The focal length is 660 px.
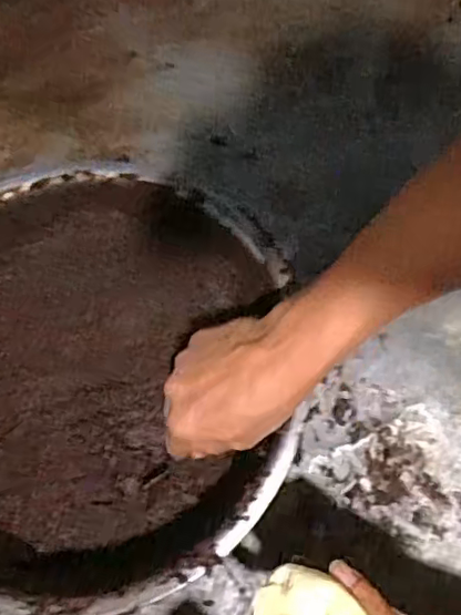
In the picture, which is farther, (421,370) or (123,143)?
(123,143)

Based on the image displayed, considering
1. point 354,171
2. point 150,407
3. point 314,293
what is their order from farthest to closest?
point 354,171
point 150,407
point 314,293

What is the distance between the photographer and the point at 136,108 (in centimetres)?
71.3

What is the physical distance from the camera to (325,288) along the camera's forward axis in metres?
0.409

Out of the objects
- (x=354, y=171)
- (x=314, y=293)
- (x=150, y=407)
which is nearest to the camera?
(x=314, y=293)

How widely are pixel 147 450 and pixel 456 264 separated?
31.2cm

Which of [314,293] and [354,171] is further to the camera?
[354,171]

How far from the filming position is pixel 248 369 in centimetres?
42.1

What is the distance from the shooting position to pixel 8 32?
76.9 centimetres

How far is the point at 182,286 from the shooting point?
22.89 inches

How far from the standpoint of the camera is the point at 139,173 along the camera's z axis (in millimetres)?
564

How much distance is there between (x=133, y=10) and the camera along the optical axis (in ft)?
2.462

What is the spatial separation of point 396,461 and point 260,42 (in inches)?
18.49

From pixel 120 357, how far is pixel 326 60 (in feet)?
1.295

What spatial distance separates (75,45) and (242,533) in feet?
1.812

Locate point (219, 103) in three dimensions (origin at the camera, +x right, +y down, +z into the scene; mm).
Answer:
(-9, -218, 711)

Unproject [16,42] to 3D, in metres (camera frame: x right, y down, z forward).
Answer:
(-0.237, -0.296, 0.764)

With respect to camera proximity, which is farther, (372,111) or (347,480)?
(372,111)

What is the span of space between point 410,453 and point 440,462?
0.092ft

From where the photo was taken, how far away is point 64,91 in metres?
0.736

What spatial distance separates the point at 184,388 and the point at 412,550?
0.940ft

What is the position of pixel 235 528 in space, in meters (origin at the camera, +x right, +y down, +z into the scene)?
(0.005, 0.157, 0.467)

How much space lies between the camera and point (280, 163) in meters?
0.710
